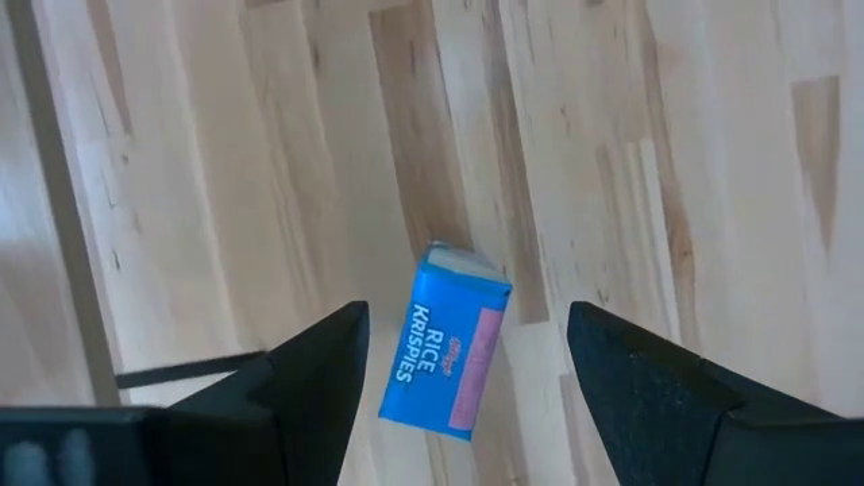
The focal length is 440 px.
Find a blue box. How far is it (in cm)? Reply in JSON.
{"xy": [443, 342], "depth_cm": 18.2}
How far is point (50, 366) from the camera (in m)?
0.166
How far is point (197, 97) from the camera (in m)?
0.304
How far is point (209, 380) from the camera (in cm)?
31.7
